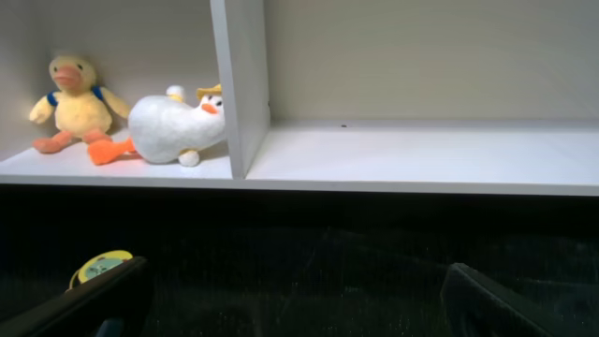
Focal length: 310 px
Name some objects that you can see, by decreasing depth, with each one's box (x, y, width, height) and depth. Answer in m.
yellow plush duck: [29, 56, 101, 98]; 0.401 m
white plush duck: [88, 84, 138, 83]; 0.333 m
yellow round object: [78, 250, 55, 34]; 0.326 m

